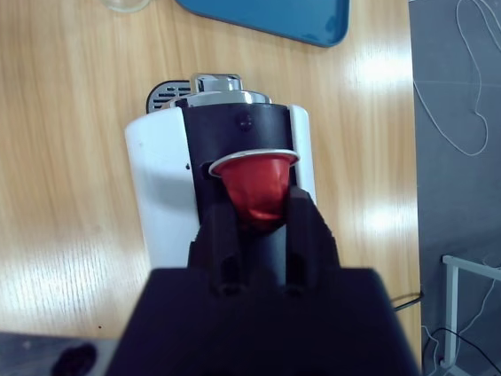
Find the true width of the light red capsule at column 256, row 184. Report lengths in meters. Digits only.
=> 0.034
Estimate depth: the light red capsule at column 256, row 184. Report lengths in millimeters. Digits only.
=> 101
